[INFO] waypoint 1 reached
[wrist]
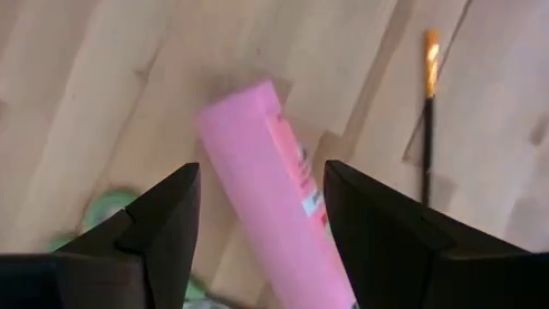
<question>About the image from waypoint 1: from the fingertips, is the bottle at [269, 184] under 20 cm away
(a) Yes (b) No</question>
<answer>a</answer>
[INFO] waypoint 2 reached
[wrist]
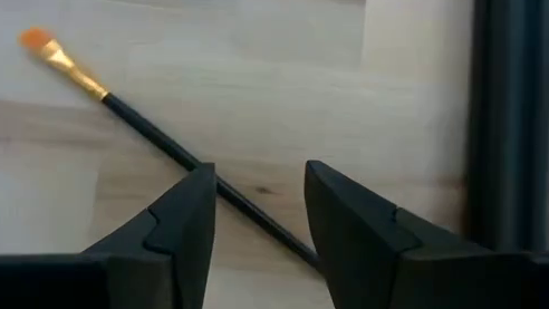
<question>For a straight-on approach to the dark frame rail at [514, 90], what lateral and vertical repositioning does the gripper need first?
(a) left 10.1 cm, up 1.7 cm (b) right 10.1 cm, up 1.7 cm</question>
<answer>b</answer>
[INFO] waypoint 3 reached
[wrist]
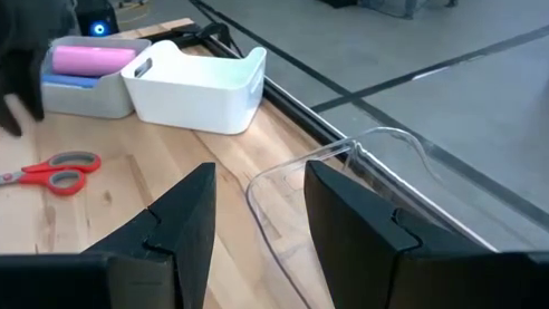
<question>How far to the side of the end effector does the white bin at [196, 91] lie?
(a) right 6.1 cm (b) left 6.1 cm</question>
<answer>b</answer>
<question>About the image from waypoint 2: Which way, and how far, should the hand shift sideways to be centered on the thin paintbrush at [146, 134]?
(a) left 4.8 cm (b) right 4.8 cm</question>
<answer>a</answer>
